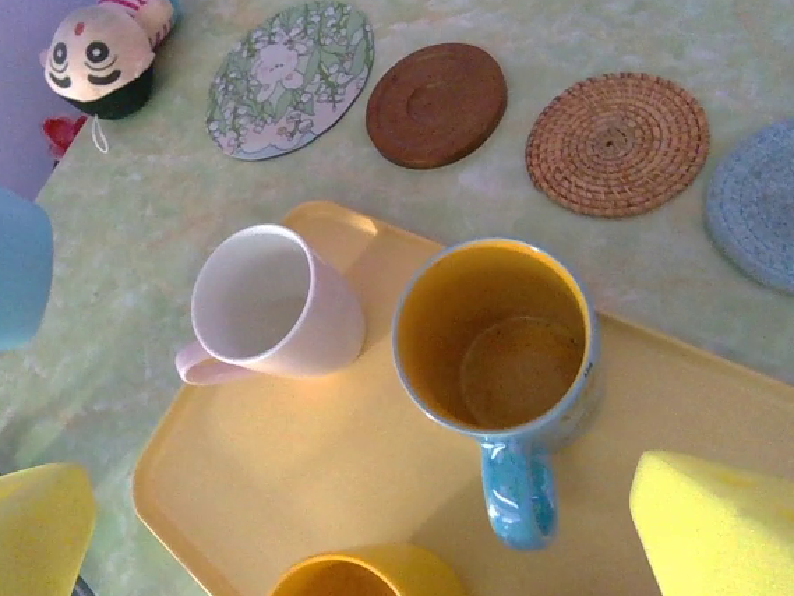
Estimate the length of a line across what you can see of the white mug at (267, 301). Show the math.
True span ≈ 9.8 cm
Opposite edges: (191, 307), (354, 295)
Apparent span = sqrt((354 - 191)^2 + (307 - 295)^2) = 163 px
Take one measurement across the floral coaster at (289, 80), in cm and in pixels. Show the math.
True span ≈ 18.1 cm
Opposite edges: (217, 145), (363, 14)
Apparent span = sqrt((363 - 217)^2 + (145 - 14)^2) = 196 px
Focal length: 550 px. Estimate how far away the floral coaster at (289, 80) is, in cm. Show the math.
Depth = focal length * true span / apparent span = 550 * 18.1 / 196 = 50.8 cm
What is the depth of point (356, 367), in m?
0.371
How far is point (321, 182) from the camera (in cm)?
44.9
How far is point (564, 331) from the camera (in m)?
0.313
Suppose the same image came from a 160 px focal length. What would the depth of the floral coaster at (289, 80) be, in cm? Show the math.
Depth = focal length * true span / apparent span = 160 * 18.1 / 196 = 14.8 cm
